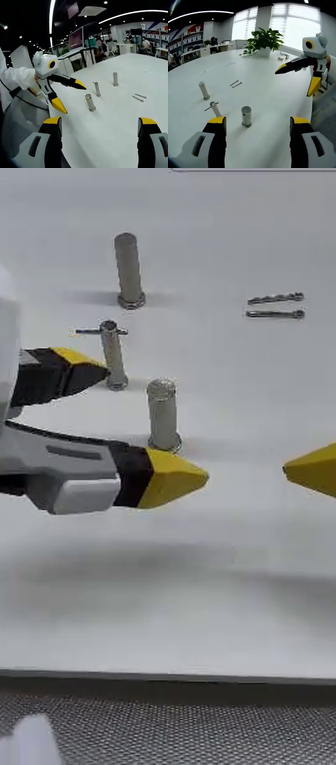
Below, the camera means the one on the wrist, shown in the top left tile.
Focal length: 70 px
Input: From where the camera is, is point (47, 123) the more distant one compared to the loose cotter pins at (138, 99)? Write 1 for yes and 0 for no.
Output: 0
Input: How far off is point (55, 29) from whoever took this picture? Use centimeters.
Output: Roughly 341.4cm.
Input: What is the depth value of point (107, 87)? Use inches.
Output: Roughly 13.5in.
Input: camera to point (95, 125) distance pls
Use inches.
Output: Roughly 7.8in.
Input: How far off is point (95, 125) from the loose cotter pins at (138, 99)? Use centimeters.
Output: Roughly 18.2cm.
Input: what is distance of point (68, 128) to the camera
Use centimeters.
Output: Roughly 20.8cm.
